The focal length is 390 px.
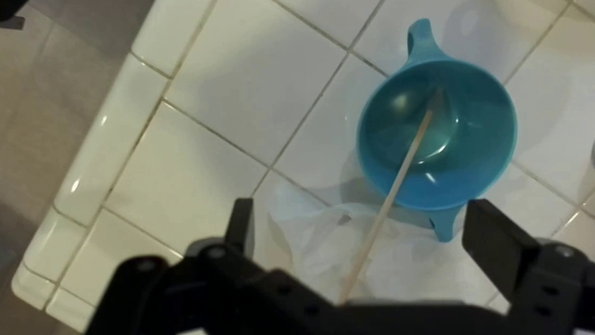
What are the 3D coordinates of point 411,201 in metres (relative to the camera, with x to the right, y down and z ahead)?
(0.075, 0.022, 0.261)

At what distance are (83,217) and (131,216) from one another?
0.144 ft

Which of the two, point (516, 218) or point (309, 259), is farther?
point (516, 218)

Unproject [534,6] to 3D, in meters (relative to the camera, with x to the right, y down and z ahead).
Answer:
(0.167, -0.114, 0.284)

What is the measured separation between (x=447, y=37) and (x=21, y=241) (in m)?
1.610

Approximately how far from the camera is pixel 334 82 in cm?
30.2

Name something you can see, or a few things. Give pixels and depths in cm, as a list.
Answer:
- thin pale stick (398, 180): 26.4 cm

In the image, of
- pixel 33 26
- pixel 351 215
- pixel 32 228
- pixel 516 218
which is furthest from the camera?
pixel 32 228

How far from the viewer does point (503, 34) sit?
28.9 centimetres

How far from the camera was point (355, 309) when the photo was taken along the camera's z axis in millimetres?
92

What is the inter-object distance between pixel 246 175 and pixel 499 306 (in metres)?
0.245

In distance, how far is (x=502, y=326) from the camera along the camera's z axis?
79 mm

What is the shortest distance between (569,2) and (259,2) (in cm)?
22.0

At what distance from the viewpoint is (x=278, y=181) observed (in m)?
0.325

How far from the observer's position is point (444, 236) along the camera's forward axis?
26.7 centimetres

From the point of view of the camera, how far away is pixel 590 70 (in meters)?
0.293

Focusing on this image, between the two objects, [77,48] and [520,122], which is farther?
[77,48]

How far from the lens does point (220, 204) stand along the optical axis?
33.2 cm
